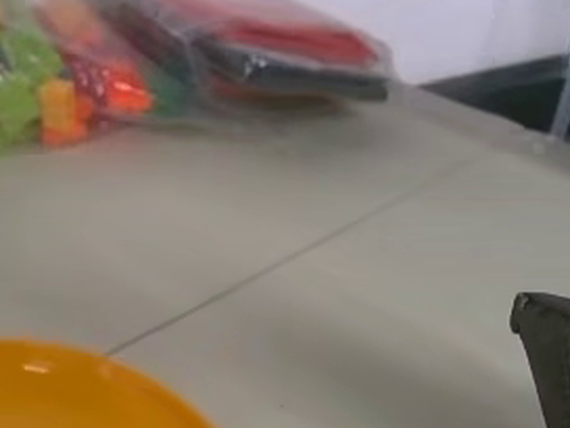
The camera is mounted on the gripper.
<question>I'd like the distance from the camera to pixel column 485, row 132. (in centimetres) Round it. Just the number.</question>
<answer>75</answer>
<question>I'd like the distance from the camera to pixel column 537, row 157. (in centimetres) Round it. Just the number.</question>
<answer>72</answer>
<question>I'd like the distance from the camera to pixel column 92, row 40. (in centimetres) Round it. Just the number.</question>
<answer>63</answer>
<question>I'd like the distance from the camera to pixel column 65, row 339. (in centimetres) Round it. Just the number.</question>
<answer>40</answer>
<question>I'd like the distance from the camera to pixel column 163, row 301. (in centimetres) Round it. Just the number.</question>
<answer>44</answer>
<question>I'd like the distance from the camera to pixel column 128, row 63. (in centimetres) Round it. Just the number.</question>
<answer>61</answer>
